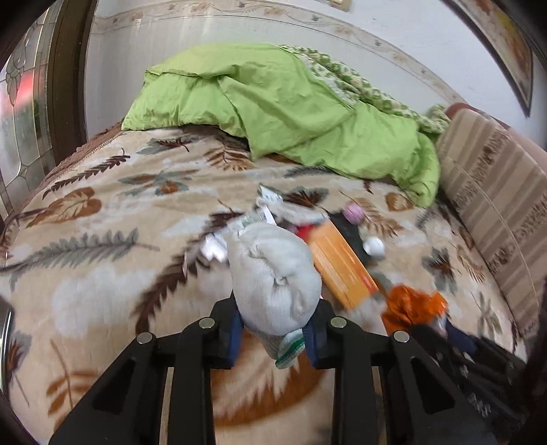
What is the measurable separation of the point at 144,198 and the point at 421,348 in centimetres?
37.3

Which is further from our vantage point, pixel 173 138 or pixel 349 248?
pixel 173 138

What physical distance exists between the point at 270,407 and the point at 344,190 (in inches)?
18.37

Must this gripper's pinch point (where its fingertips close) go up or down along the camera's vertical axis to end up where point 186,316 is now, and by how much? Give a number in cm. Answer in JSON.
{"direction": "down", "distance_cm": 5.2}

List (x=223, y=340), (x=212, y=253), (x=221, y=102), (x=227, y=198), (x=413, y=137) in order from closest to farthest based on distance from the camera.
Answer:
(x=223, y=340)
(x=212, y=253)
(x=227, y=198)
(x=221, y=102)
(x=413, y=137)

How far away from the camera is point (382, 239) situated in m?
0.37

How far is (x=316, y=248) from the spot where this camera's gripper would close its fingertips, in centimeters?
12.5

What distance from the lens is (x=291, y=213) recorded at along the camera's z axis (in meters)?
0.28

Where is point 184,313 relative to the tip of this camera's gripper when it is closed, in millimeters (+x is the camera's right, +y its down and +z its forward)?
(-89, 50, 55)

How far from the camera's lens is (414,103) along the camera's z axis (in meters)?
0.74

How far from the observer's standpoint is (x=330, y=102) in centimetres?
51.4

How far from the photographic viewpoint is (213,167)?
1.375 ft

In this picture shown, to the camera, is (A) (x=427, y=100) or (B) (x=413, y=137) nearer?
(B) (x=413, y=137)

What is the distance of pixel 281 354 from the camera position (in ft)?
0.34

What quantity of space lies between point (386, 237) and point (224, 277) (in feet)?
1.05

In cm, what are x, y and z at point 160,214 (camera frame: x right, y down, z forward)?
(-16.5, -2.0, 27.9)

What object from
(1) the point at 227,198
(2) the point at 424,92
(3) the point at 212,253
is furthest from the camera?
(2) the point at 424,92

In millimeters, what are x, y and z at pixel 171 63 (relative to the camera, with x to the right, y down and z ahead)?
(-331, -537, 466)

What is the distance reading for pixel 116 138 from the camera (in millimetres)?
441

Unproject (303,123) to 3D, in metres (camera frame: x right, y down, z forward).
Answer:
(0.077, -0.264, 0.480)

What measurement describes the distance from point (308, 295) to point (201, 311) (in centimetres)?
15.4

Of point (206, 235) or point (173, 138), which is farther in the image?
point (173, 138)

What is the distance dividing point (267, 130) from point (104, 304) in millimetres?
473

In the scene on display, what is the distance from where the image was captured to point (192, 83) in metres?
0.43

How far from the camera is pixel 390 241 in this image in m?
0.37

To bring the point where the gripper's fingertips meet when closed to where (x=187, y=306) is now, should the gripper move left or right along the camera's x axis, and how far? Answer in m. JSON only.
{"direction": "left", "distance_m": 0.088}

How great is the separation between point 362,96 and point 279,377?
853 millimetres
